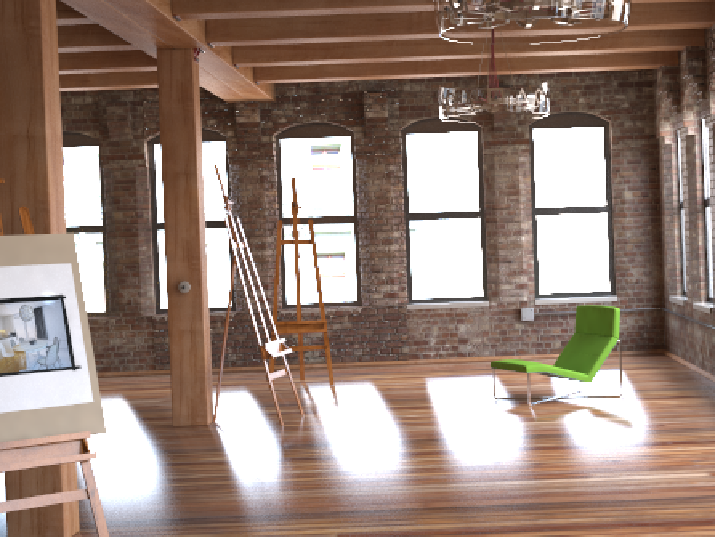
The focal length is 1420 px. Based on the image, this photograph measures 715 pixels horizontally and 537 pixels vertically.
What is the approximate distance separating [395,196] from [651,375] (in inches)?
158

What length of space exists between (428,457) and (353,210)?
7428mm

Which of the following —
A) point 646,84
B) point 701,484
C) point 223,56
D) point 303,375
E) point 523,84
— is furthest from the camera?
point 646,84

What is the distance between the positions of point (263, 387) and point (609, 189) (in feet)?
15.7

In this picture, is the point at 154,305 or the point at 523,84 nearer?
the point at 523,84

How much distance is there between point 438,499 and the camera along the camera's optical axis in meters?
7.99

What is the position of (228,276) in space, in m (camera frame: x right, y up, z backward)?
(-1.50, -0.09, -16.73)

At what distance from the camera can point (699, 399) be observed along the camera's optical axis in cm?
1184

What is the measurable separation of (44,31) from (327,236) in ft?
31.0

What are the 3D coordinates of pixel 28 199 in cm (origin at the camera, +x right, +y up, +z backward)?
(-166, 35, -731)

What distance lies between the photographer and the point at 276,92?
16.4 metres

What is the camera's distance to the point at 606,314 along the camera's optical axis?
40.5ft

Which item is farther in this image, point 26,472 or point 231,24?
point 231,24

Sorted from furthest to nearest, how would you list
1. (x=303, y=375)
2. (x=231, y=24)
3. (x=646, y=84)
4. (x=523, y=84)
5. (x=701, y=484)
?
(x=646, y=84) → (x=303, y=375) → (x=231, y=24) → (x=523, y=84) → (x=701, y=484)

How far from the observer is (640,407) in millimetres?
11511

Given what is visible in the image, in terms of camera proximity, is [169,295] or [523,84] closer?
[523,84]

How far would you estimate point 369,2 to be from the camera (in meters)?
10.1

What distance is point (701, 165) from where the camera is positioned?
46.6 ft

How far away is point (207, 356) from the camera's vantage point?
11828 millimetres

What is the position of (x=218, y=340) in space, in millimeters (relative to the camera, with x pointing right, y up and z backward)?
(-1593, -833, -16591)

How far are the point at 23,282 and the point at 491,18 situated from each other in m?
2.53

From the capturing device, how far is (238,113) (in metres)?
16.3

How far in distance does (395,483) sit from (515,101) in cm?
286
